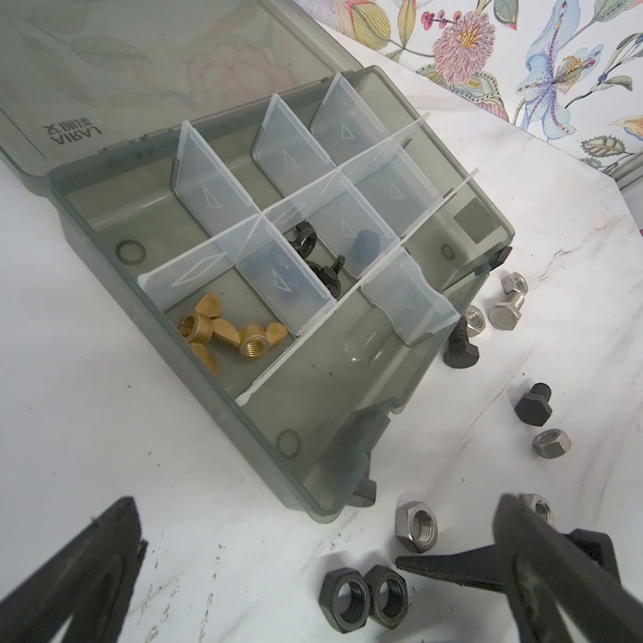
When a scanner sweeps this picture from top to bottom, does it reach the silver nut near (415,518) later than the black bolt near (533,409)?
=> yes
If the image were flipped left-to-right, on which side of the black bolt near (533,409) would the silver nut near (415,518) be, right or left?
=> right
Mirror the photo across its vertical centre line. From the black bolt near (533,409), which way is the silver nut near (415,518) now, right or left?
=> right
If an editor dragged the two together until they overlapped, respecting occlusion by depth, which of the silver nut near (415,518) or the silver bolt near (504,315) would get covered?
=> the silver bolt
